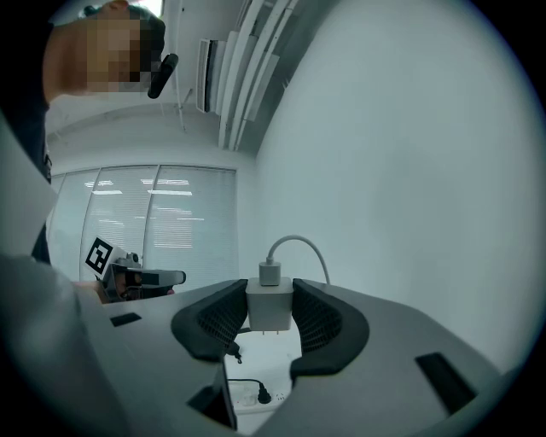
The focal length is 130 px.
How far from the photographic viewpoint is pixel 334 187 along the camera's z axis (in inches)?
20.60

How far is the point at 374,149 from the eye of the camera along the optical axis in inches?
13.60

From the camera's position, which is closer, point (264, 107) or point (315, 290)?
point (315, 290)

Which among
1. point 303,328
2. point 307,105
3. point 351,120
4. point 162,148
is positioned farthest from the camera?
point 162,148

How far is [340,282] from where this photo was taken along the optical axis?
1.507 ft

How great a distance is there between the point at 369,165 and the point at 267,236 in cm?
103.5

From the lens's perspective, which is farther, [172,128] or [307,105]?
[172,128]

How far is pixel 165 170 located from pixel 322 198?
194.3 cm

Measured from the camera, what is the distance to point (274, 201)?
1.148 meters

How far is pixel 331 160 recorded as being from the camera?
540 mm

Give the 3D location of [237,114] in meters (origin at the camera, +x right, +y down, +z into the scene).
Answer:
(-0.411, -1.233, 1.283)

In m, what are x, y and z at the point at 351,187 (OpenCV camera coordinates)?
(0.309, -0.115, 0.444)

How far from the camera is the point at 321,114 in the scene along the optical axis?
58.0 cm

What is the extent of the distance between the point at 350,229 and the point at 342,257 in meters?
0.120

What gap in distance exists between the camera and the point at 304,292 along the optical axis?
84mm

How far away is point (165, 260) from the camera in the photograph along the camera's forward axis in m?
1.133

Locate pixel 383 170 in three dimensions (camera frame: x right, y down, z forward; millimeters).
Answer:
(359, -151, 323)

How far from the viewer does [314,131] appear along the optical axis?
64.4 cm

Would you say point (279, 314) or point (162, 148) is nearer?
point (279, 314)

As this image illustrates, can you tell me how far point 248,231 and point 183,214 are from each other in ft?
2.658

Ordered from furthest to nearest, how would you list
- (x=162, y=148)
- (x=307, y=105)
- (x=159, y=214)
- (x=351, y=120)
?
(x=162, y=148) → (x=159, y=214) → (x=307, y=105) → (x=351, y=120)

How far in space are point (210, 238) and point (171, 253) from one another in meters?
0.472

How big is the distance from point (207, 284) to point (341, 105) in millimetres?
1812
